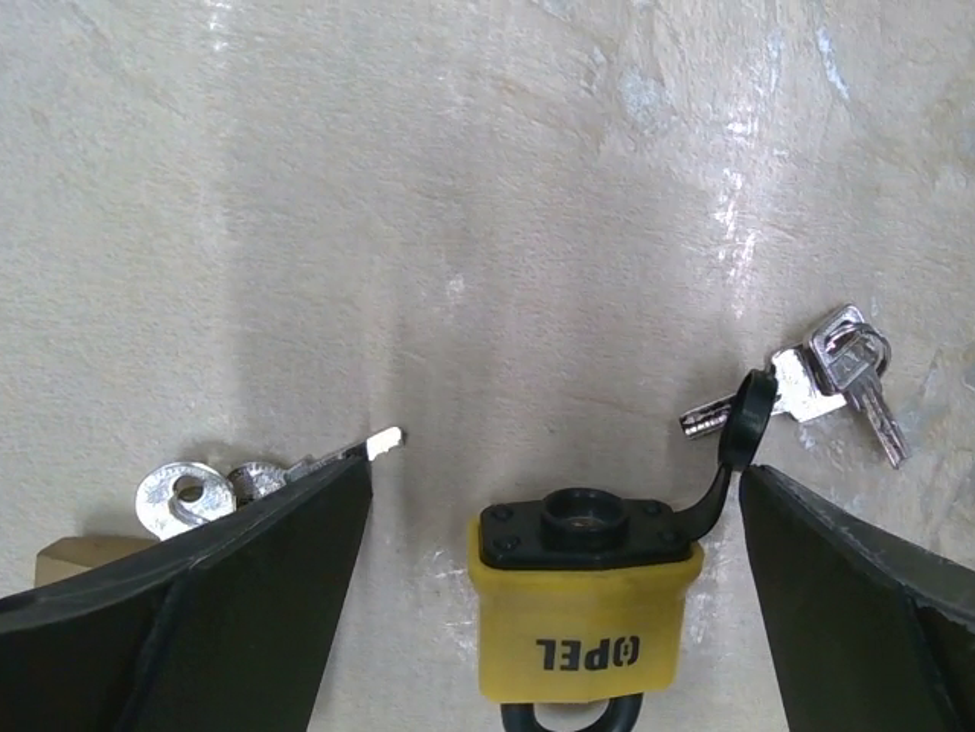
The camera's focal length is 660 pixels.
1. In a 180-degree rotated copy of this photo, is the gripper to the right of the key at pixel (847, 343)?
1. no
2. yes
2. yes
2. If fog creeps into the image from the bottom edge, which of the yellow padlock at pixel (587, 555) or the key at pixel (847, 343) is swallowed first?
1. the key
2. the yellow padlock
2. the yellow padlock
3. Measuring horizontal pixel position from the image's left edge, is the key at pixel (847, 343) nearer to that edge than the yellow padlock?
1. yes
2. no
2. no
